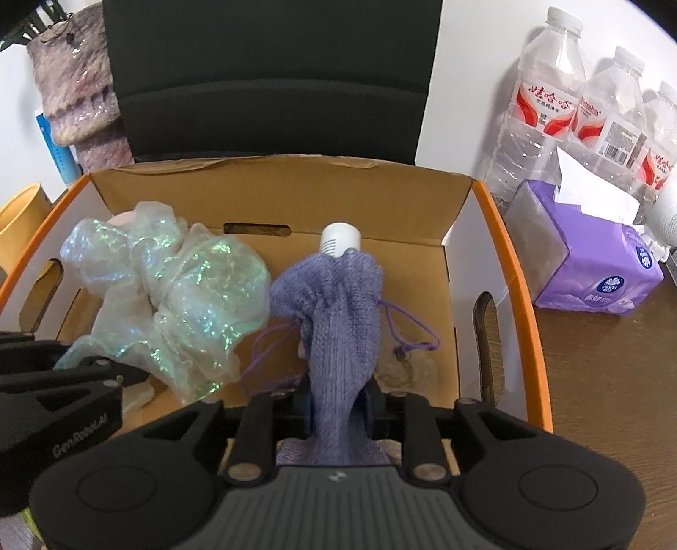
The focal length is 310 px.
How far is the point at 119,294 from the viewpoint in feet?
0.45

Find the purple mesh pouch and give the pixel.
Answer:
[334, 304]

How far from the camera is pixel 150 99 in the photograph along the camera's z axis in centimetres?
17.9

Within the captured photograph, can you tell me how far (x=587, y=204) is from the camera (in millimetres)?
185

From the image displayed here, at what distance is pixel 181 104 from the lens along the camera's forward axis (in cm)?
18.3

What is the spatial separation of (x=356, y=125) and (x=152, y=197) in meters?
0.18

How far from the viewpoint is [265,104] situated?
0.18 metres

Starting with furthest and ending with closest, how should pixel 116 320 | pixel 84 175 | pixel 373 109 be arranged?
pixel 84 175
pixel 373 109
pixel 116 320

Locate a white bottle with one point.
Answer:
(340,239)

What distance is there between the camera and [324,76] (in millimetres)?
159

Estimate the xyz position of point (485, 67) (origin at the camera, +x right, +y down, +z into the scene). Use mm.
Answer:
(139, -227, 211)

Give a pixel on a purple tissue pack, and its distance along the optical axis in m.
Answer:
(592, 262), 0.170 m

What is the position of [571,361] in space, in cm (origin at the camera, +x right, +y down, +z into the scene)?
(18.2, 4.4, 19.3)

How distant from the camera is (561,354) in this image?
19.8cm

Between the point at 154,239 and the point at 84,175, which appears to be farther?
the point at 84,175

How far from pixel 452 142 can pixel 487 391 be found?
26.7 cm

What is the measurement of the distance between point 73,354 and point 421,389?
7.55 inches

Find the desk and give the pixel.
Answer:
(614, 380)

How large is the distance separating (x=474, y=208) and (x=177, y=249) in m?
0.19

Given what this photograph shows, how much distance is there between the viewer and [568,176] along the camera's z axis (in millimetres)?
185
